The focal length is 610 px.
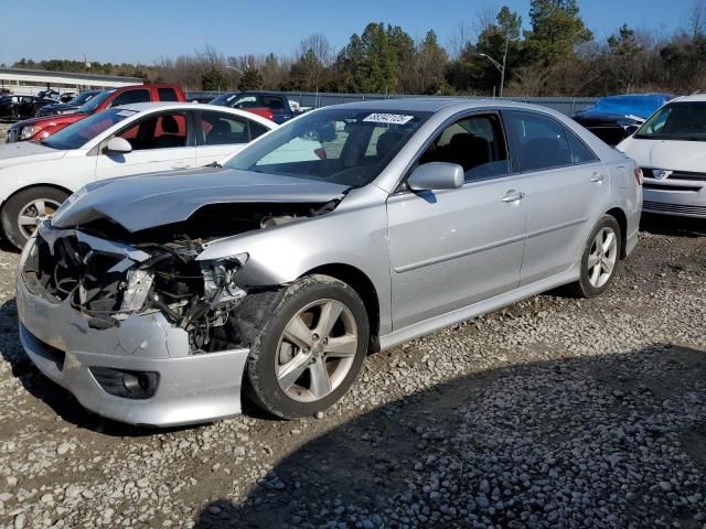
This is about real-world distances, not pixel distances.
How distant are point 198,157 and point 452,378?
15.0ft

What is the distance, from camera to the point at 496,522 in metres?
2.47

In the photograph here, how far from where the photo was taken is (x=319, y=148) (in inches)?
164

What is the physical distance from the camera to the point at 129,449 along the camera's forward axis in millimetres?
2914

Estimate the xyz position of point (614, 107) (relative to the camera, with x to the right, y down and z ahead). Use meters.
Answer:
(6.79, -4.07, 15.67)

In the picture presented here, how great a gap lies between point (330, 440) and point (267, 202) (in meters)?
1.26

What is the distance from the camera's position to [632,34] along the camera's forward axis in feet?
200

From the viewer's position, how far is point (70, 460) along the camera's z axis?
2822mm

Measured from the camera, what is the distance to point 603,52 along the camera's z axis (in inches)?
2403

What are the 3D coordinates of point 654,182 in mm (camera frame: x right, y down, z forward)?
(3716, -1012, 7453)

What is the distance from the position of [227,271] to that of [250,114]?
5.33m

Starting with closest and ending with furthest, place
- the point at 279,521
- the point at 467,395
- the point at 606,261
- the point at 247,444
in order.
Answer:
the point at 279,521
the point at 247,444
the point at 467,395
the point at 606,261

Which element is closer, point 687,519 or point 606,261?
point 687,519

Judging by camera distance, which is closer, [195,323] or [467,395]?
[195,323]

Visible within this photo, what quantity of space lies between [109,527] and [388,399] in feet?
5.23

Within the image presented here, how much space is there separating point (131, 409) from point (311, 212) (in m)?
1.33

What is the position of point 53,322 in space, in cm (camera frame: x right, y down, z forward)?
(-147, 28, 296)

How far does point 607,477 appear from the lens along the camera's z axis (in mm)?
2756

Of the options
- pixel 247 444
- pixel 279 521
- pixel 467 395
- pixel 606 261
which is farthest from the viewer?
pixel 606 261

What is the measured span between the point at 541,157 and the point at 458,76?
223ft

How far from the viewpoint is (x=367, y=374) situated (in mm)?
3754

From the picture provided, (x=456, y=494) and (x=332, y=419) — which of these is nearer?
(x=456, y=494)

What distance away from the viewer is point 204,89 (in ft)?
248
